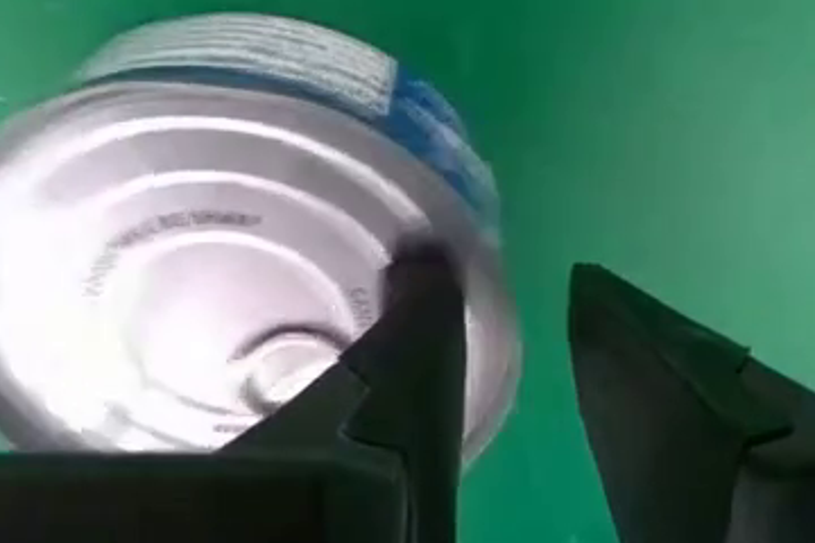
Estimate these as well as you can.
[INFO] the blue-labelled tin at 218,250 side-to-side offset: 45 mm left
